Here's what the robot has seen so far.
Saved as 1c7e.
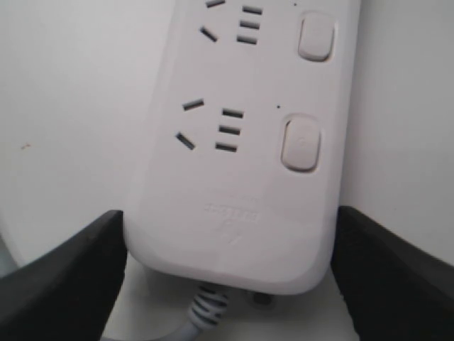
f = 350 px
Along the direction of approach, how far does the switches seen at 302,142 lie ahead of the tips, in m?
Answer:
0.010
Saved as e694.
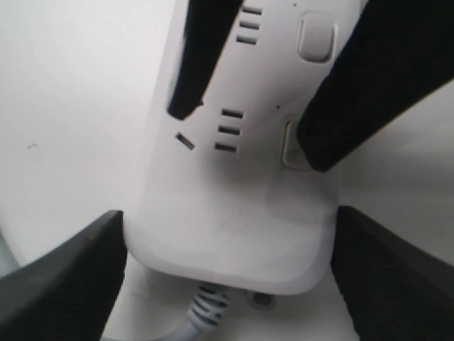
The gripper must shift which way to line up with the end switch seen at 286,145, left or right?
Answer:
right
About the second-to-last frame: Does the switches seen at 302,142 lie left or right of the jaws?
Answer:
right
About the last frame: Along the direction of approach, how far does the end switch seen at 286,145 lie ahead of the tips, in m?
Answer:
0.008
